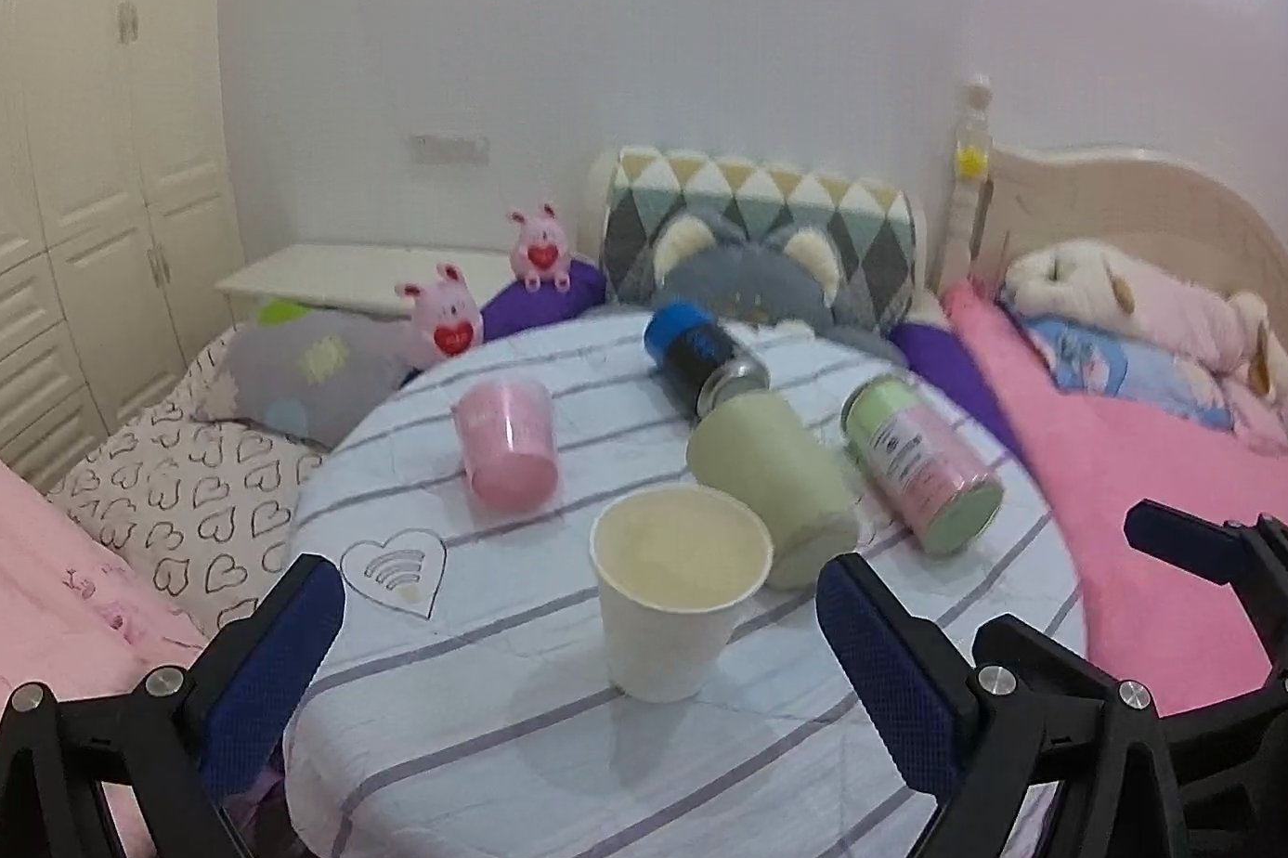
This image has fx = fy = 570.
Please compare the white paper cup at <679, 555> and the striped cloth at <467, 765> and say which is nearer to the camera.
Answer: The striped cloth
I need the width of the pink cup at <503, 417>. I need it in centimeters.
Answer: 5.5 cm
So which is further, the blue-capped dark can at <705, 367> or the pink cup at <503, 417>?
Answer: The blue-capped dark can
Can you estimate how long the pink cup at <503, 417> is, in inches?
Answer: 3.4 in
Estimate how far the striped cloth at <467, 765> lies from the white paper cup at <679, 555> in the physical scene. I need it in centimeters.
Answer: 13.7 cm
